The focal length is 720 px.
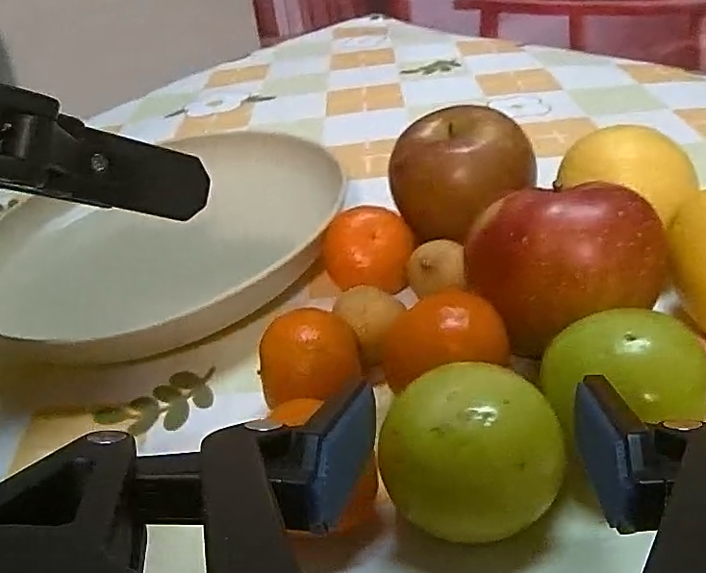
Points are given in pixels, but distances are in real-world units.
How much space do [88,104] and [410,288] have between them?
4.058 feet

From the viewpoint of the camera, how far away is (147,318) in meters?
0.30

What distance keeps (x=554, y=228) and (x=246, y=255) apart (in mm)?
162

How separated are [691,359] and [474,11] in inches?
33.24

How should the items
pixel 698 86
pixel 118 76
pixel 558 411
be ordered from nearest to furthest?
pixel 558 411 < pixel 698 86 < pixel 118 76

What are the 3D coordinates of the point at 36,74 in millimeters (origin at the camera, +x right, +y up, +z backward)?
(-647, 401, -1293)

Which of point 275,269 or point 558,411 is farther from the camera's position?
point 275,269

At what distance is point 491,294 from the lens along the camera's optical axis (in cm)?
21.9

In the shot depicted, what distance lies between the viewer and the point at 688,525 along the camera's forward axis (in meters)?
0.07

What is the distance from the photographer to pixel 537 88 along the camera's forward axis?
0.47m

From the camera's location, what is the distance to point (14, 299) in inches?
12.51

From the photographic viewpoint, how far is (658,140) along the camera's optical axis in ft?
0.83

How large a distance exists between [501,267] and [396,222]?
0.07 m

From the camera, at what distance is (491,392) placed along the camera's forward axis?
0.465 ft

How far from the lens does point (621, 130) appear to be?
0.852 feet

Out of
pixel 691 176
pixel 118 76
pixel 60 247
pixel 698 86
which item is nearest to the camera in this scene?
pixel 691 176

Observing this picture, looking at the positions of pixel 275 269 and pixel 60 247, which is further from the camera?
pixel 60 247

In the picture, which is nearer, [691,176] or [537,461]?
[537,461]

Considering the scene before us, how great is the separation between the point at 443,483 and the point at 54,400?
0.19 meters

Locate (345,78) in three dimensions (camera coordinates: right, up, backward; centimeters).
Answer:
(-0.8, 16.3, -55.0)

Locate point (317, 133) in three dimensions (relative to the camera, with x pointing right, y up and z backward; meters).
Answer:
(-0.024, 0.098, -0.458)

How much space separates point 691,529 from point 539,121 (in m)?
0.38

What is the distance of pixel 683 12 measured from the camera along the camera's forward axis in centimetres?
88.3
